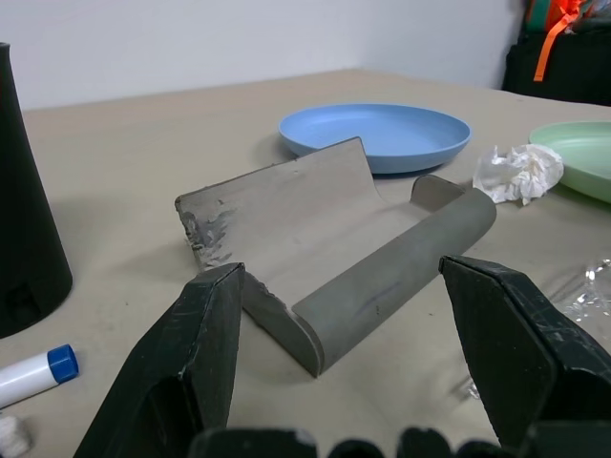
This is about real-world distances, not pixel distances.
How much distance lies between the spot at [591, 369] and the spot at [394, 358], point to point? 4.0 inches
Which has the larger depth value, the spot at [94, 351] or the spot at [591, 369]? the spot at [94, 351]
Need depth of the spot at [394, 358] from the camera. 6.1 inches
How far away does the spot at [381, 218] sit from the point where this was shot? 9.8 inches
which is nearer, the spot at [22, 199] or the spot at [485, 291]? the spot at [485, 291]
